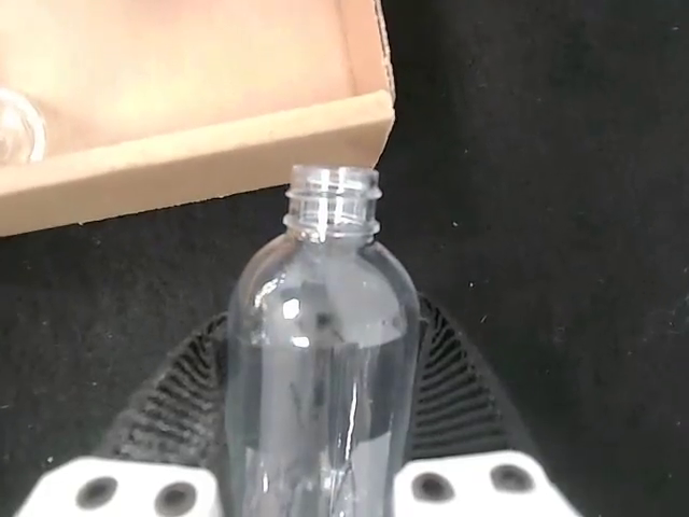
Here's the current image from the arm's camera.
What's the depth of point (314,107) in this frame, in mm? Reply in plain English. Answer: Point (314,107) appears at a camera distance of 120mm.
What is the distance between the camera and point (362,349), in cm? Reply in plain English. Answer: Seen from the camera, point (362,349) lies at a depth of 10.7cm.
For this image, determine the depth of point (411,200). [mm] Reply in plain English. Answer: Looking through the camera, point (411,200) is about 169mm away.
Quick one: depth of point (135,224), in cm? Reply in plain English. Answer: The distance between the lens and point (135,224) is 16.9cm.
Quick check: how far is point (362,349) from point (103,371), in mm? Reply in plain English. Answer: As the crow flies, point (362,349) to point (103,371) is 106mm.
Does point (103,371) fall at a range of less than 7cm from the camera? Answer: No
